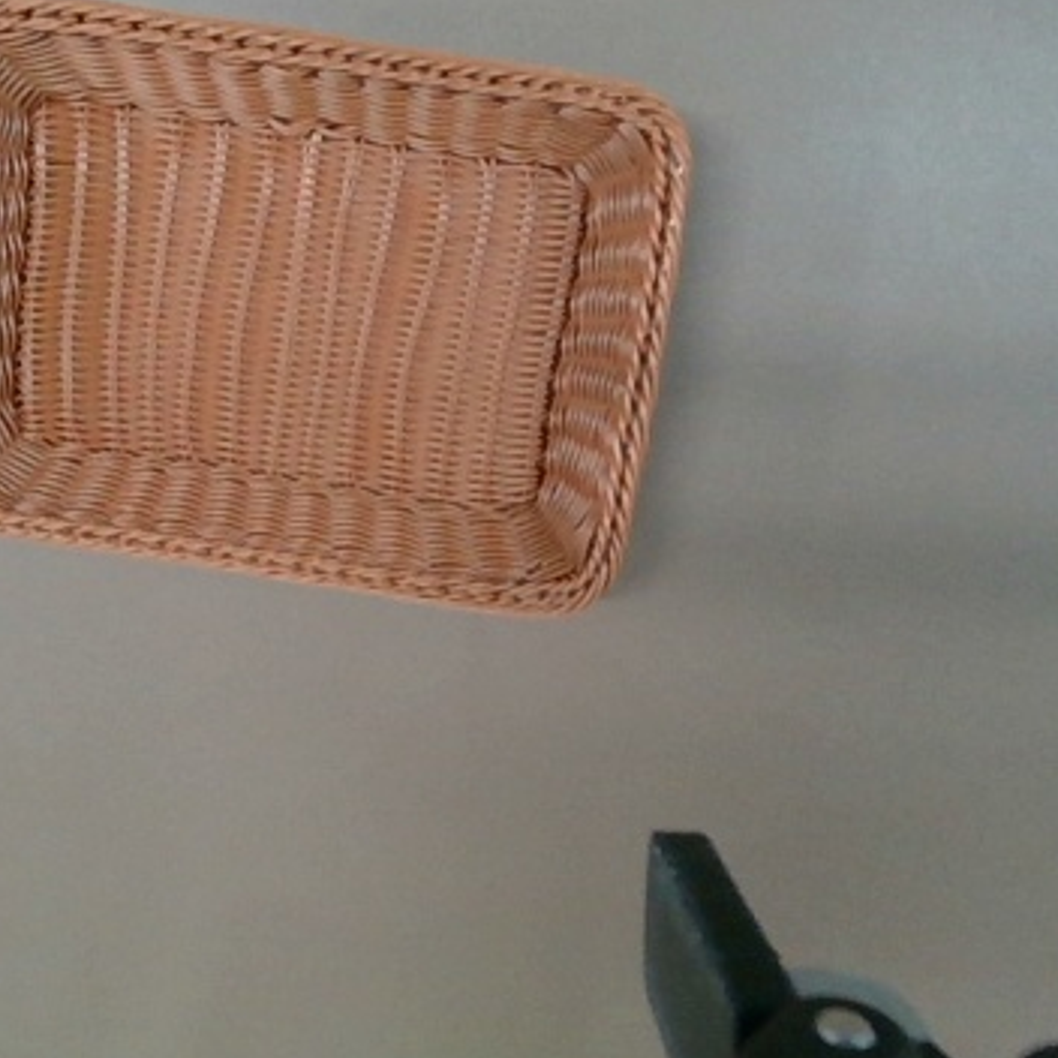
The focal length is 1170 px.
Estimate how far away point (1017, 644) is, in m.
0.611
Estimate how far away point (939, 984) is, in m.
0.647
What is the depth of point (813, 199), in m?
0.573
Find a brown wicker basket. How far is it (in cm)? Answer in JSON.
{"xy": [287, 305], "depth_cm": 58.7}
